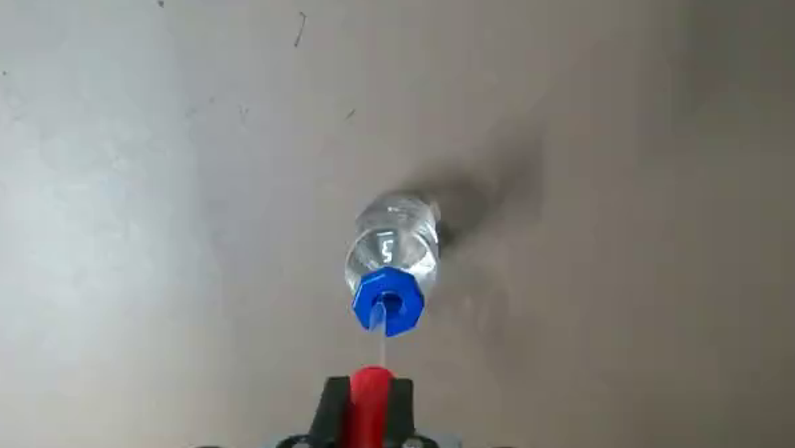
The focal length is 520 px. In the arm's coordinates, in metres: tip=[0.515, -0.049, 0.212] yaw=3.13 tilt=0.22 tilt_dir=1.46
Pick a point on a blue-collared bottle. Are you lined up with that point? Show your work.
Blue-collared bottle: pixel (392, 250)
Spot straight below the gripper: (391, 229)
Error right in the picture ≈ 0.001 m
Error up in the picture ≈ -0.006 m
Picture right, in the arm's axes = (cos(yaw), sin(yaw)) = (cos(3.13), sin(3.13)) = (-1.000, 0.012)
Picture up, in the arm's axes = (-sin(yaw), cos(yaw)) = (-0.012, -1.000)
Move = error right × picture right + error up × picture up = 0.001 × (-1.000, 0.012) + (-0.006) × (-0.012, -1.000) = (-0.001, 0.006) m
Goal = tip + move = (0.515, -0.049) + (-0.001, 0.006) = (0.514, -0.043) m
Length of the move = √((-0.001)² + 0.006²) = 0.006 m
Lined up (within 0.02 m)? 0.006 < 0.02, so yes
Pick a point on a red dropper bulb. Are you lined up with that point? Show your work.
Red dropper bulb: pixel (366, 428)
Spot straight below the gripper: (391, 229)
Error right in the picture ≈ 0.001 m
Error up in the picture ≈ 0.010 m (measured parallel to the ground, though from here the point appears below the landing spot)
Picture right, in the arm's axes = (cos(yaw), sin(yaw)) = (cos(3.13), sin(3.13)) = (-1.000, 0.012)
Picture up, in the arm's axes = (-sin(yaw), cos(yaw)) = (-0.012, -1.000)
Move = error right × picture right + error up × picture up = 0.001 × (-1.000, 0.012) + 0.010 × (-0.012, -1.000) = (-0.001, -0.010) m
Goal = tip + move = (0.515, -0.049) + (-0.001, -0.010) = (0.514, -0.059) m
Length of the move = √((-0.001)² + (-0.010)²) = 0.010 m
Lined up (within 0.02 m)? 0.010 < 0.02, so yes
